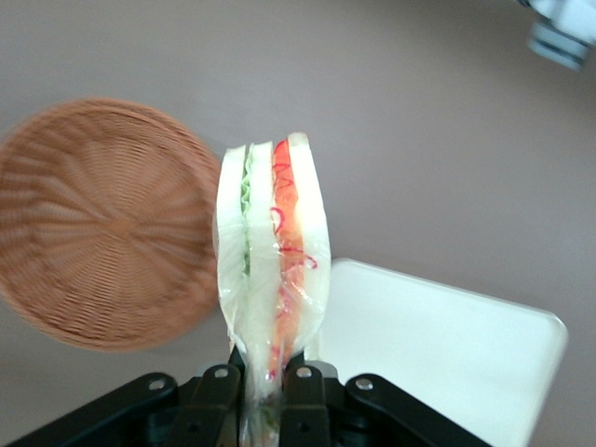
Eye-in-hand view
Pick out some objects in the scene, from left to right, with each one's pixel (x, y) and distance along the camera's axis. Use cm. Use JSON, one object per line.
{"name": "round wicker basket", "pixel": [107, 205], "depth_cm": 44.9}
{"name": "white cutting board", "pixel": [489, 365], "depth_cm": 52.8}

